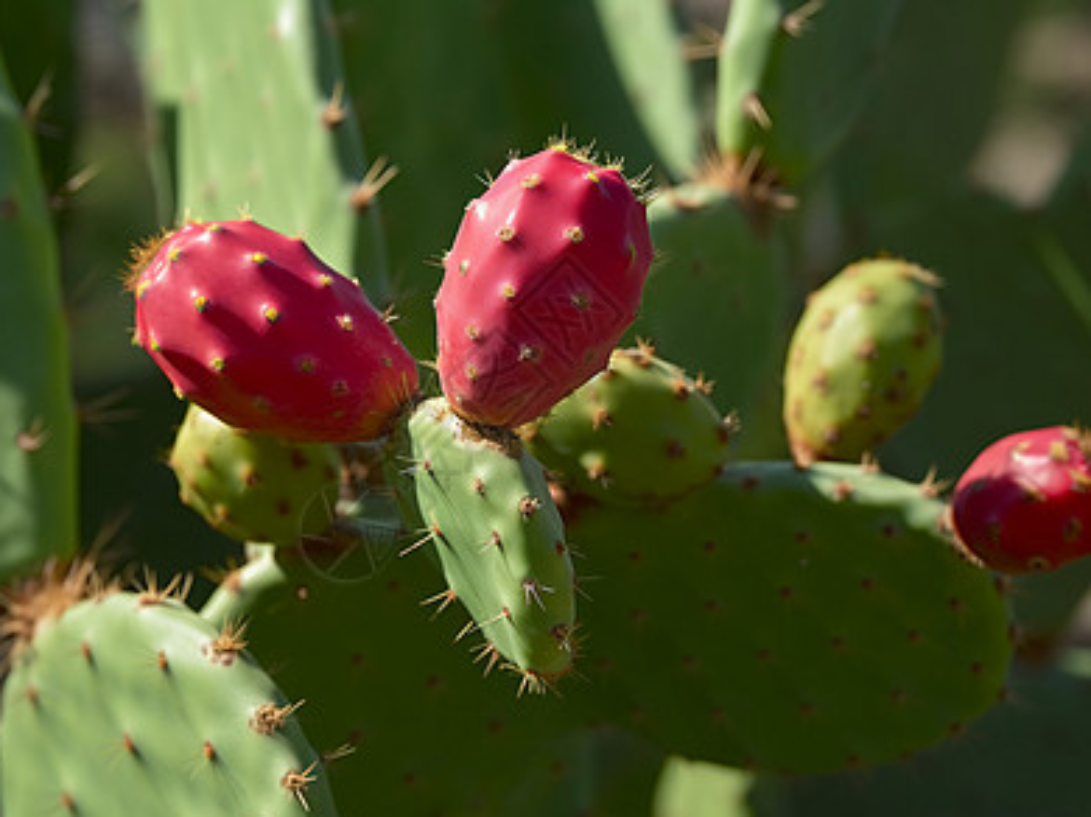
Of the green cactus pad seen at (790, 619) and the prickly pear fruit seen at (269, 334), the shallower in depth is the prickly pear fruit.
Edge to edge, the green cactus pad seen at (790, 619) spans 12 cm.
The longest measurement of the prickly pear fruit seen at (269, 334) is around 7 cm.
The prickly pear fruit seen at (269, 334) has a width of 4 cm.
